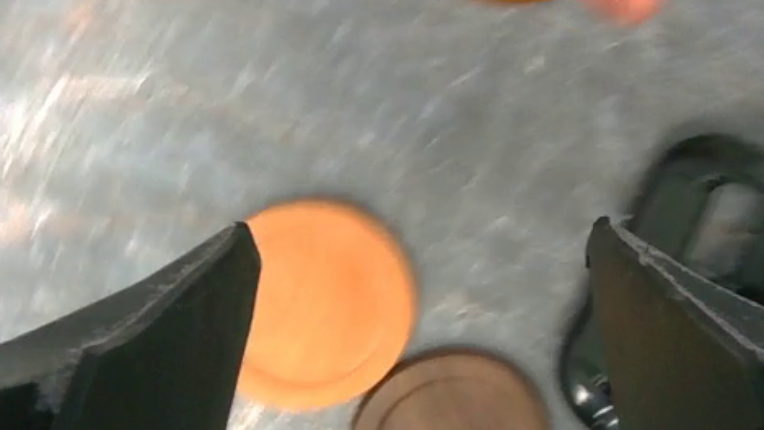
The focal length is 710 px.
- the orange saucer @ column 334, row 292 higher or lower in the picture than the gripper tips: lower
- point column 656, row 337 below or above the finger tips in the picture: below
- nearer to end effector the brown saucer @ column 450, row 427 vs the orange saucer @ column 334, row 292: orange saucer
